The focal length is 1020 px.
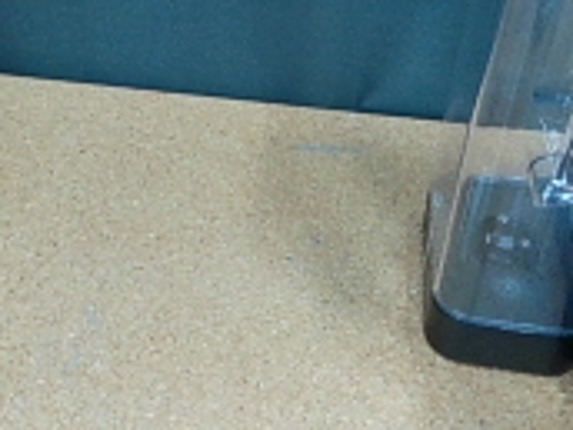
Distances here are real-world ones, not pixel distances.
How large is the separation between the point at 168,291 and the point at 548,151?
21.9 cm

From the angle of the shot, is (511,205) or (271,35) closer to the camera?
(511,205)

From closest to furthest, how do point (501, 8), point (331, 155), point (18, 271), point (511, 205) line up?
point (501, 8)
point (511, 205)
point (18, 271)
point (331, 155)

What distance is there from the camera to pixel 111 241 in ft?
1.881

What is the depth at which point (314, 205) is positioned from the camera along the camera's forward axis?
0.612 m

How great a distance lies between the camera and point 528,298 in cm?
50.5

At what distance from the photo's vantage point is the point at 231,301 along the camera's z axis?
54.7cm

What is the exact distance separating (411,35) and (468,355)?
23.4 centimetres

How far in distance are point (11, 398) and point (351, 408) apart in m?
0.163

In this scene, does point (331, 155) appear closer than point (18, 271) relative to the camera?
No

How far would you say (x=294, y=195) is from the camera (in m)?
0.618

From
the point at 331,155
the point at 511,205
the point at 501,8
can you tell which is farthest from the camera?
the point at 331,155

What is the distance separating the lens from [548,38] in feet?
1.311

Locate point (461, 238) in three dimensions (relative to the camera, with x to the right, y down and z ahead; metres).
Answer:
(0.082, 0.011, 0.489)

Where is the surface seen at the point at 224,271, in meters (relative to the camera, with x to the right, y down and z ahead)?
(-0.034, 0.031, 0.564)

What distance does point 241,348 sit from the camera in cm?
52.3

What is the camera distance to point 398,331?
1.777 feet

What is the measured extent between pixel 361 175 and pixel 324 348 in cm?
14.7

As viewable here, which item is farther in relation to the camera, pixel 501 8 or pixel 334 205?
pixel 334 205

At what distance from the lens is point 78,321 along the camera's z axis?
0.527 metres

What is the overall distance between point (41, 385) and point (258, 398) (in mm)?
105

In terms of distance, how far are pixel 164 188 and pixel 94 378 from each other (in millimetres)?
149

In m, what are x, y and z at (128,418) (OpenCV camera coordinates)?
(-0.075, 0.096, 0.485)
